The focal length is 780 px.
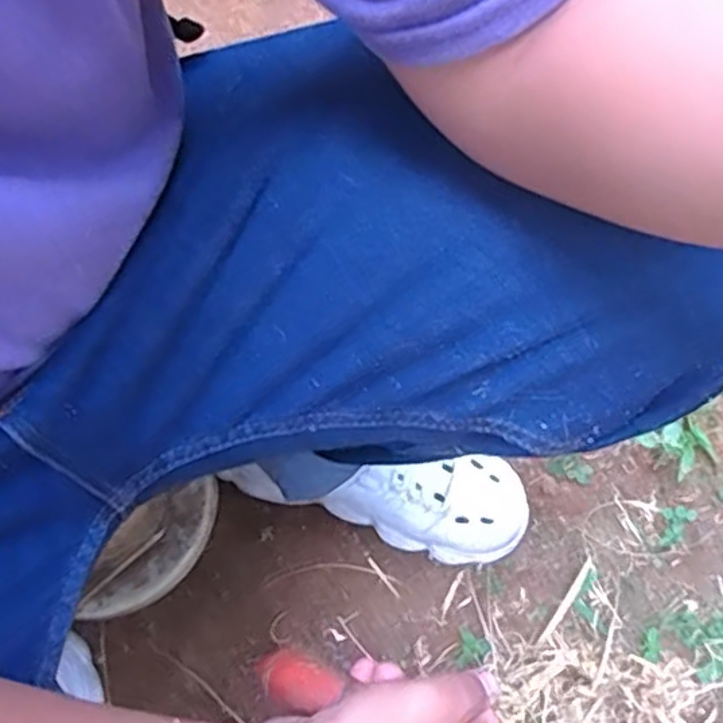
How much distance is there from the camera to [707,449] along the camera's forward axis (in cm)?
67.2

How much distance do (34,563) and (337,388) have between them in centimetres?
15.0

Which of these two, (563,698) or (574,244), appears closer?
(574,244)

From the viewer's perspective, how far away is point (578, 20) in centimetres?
23.1

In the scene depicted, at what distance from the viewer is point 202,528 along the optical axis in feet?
2.15

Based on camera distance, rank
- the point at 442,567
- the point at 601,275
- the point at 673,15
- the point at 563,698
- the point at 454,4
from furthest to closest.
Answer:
the point at 442,567 > the point at 563,698 > the point at 601,275 > the point at 454,4 > the point at 673,15

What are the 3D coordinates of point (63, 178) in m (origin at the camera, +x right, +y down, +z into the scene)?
(-0.101, -0.061, 0.274)

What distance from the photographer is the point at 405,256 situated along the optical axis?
32.0 centimetres

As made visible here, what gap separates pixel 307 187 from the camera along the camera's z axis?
33.2cm

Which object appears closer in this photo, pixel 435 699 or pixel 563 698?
pixel 435 699

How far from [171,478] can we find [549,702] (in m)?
0.37

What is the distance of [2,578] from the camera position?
1.042ft

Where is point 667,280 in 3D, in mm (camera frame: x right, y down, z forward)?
(113, -29, 290)

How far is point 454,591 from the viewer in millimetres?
647

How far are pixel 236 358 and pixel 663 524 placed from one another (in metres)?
0.46

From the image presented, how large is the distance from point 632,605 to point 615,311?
408 millimetres

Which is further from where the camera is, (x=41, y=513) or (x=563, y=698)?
(x=563, y=698)

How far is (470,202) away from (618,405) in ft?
0.34

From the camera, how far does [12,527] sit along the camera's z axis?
12.69 inches

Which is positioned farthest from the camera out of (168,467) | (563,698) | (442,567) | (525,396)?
(442,567)

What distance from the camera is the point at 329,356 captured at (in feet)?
1.12

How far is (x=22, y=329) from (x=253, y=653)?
1.350 feet

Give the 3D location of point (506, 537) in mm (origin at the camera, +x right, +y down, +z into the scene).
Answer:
(121, 147, 630)
